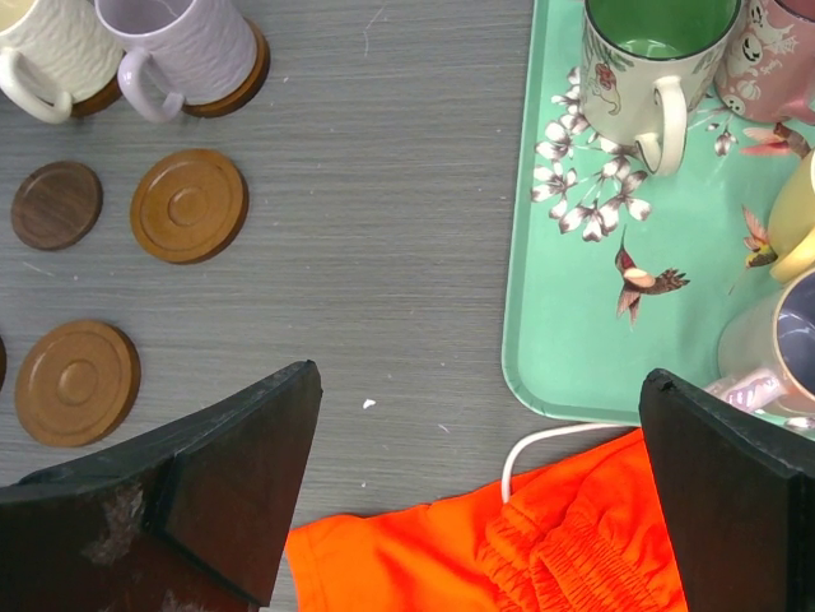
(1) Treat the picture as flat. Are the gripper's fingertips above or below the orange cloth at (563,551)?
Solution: Above
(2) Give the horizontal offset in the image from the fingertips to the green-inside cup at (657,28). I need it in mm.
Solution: right: 140
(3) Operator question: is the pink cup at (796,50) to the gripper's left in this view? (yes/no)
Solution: No
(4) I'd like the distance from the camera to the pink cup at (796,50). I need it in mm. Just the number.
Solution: 364
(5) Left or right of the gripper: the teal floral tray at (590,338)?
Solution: right
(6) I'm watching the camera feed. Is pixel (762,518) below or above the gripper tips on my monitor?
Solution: Below
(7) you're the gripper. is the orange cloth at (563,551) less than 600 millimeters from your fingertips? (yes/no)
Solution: Yes
